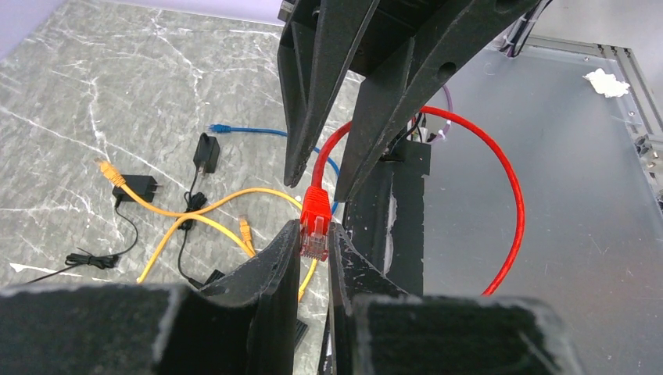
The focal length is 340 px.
Pick the farther one: the point at (194, 199) or the point at (446, 64). Answer: point at (194, 199)
Give an estimate of the distance between the point at (417, 70) and the point at (413, 173). (Unit: centimeters) No need to be exact. Just the number. Answer: 42
Identify whichever of the point at (153, 233) and the point at (27, 110) lies farther from the camera. Answer: point at (27, 110)
Tell me the distance between the camera and the point at (605, 121). (Unit: centimeters) No need to be exact. Just the number. Answer: 65
So how far away from us is the point at (413, 173) in this picture (centimeters)? No need to be exact. Just the number. Answer: 55
If I'm looking through this camera, how far away is the point at (417, 70) (centimeters)? No need to be exact. Just the number. Answer: 14
